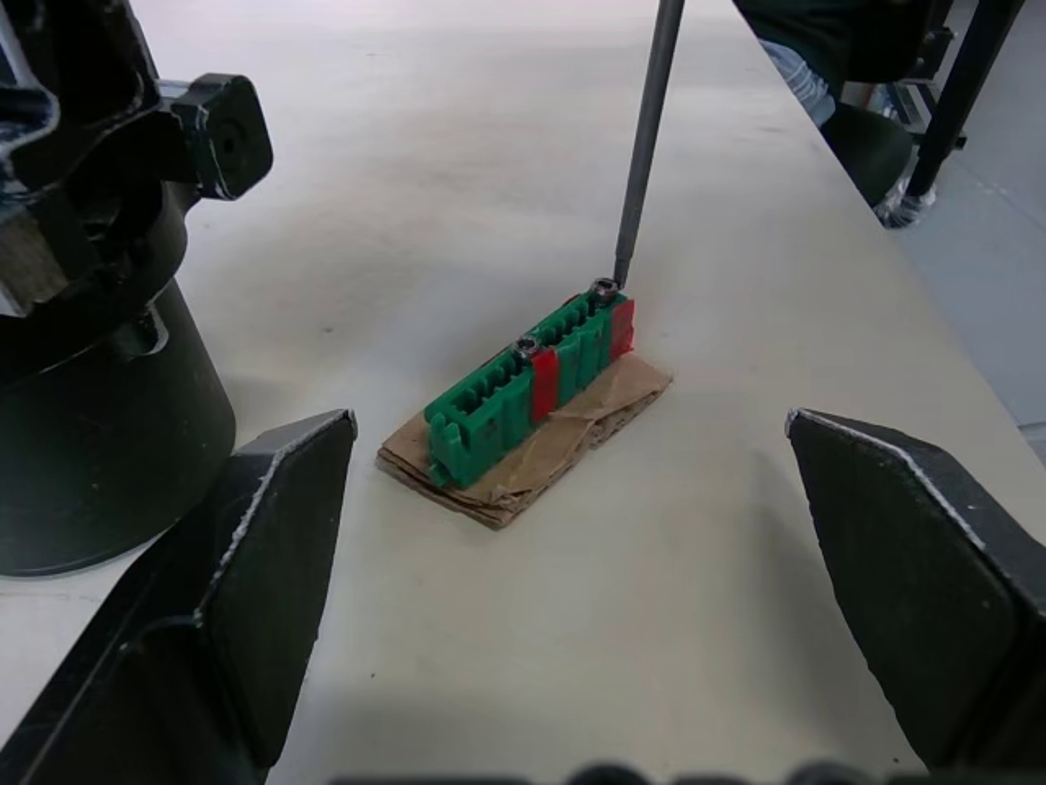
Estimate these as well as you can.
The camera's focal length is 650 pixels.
the small green-and-red block camera depth:
4 in
